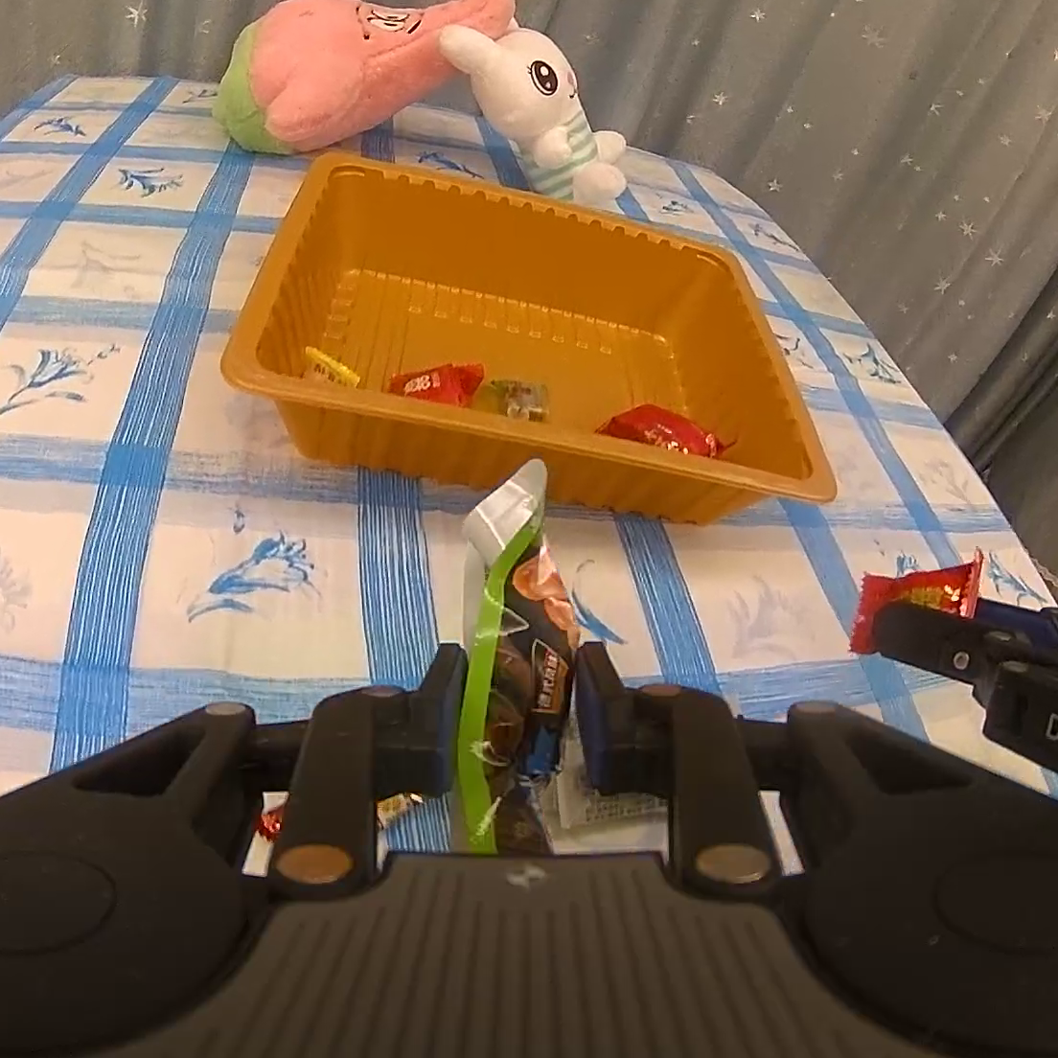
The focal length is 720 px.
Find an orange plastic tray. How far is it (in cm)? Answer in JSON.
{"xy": [392, 270], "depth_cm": 42.2}
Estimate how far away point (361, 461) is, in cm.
31.6
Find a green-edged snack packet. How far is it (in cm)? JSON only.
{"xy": [520, 621], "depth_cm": 15.0}
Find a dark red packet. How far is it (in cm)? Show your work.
Position in the image: (642, 417)
Edges: (613, 416), (719, 440)
Size in the image = sqrt((719 - 613)^2 + (440 - 416)^2) = 109 px
Actual size: about 5.6 cm
Depth = focal length * actual size / size in the image = 720 * 5.6 / 109 = 37.0 cm
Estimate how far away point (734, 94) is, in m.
0.801
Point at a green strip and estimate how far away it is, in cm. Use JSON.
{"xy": [483, 655], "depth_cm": 14.5}
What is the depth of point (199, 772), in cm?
7.4
